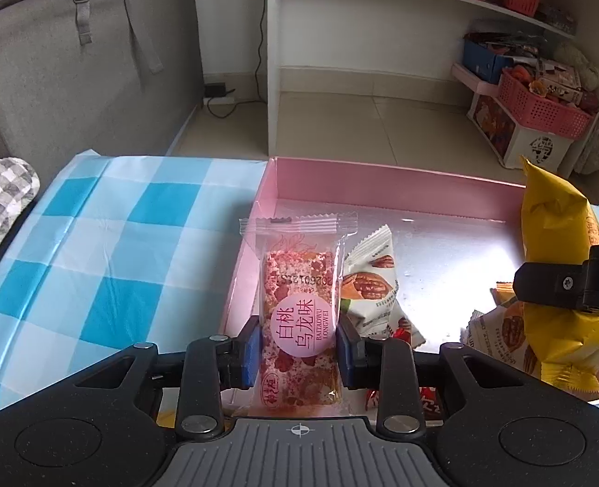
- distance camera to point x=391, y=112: 110.1 cm
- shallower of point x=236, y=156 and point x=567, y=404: Point x=567, y=404
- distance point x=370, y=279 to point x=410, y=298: 7.3 cm
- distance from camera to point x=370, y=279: 18.8 cm
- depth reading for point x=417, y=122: 106.9 cm
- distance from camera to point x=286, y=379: 12.9 cm
